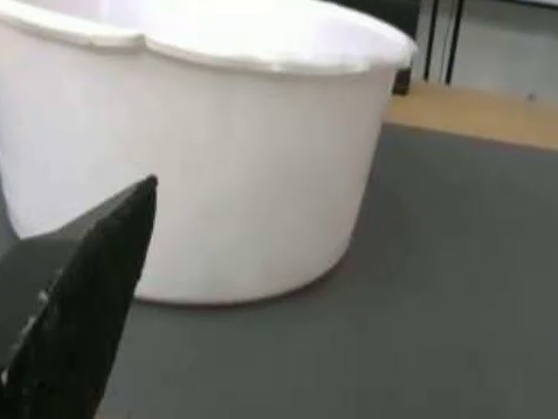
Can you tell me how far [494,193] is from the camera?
0.448 metres

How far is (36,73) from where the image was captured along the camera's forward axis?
23.4 centimetres

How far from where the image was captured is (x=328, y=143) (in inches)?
10.26

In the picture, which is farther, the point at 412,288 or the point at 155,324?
the point at 412,288

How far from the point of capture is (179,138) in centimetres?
23.3

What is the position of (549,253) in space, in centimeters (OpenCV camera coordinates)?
(18.2, 2.2, 36.8)

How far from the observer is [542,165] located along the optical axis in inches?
21.12

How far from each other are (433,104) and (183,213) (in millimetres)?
502

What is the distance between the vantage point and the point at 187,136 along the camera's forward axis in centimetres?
23.3

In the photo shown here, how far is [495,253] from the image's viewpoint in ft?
1.174

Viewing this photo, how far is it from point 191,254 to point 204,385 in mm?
48

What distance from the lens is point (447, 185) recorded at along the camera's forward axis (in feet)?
1.476

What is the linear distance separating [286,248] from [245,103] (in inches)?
2.62

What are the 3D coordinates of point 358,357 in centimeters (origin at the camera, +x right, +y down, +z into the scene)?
(3.7, 5.0, 25.6)

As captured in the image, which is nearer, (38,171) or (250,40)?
(38,171)

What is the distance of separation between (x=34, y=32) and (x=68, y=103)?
23 millimetres

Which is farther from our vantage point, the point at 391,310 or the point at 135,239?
the point at 391,310
